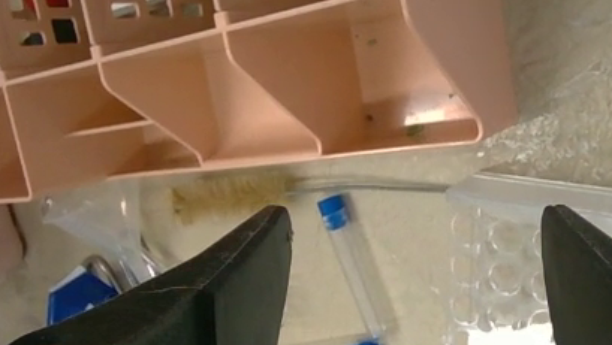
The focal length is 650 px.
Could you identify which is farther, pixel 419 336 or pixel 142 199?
pixel 142 199

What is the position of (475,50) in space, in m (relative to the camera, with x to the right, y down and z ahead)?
(0.067, -0.049, 0.251)

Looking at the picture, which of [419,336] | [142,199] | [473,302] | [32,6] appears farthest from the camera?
[142,199]

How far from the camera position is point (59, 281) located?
0.54m

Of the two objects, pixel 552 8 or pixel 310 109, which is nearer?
pixel 552 8

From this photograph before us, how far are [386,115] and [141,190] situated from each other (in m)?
0.20

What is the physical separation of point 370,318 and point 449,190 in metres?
0.09

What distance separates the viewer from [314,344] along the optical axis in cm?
39.4

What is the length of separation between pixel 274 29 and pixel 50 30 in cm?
17.1

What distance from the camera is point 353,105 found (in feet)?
1.07

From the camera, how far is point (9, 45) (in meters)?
0.37

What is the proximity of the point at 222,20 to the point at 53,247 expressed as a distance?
34.2 centimetres

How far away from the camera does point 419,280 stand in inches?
13.31

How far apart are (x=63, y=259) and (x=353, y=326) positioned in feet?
0.87

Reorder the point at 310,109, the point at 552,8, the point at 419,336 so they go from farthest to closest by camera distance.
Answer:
1. the point at 419,336
2. the point at 310,109
3. the point at 552,8

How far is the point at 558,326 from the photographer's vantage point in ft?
0.41

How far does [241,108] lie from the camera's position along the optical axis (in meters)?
0.35

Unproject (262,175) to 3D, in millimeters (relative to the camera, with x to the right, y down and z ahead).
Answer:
(-23, 2, 389)

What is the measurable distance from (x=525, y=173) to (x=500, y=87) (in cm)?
4.5

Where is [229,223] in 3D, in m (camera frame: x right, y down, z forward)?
(-0.045, 0.031, 0.414)

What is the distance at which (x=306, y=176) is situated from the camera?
370 millimetres

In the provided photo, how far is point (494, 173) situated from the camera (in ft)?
0.98

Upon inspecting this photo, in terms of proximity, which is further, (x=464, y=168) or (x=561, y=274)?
(x=464, y=168)
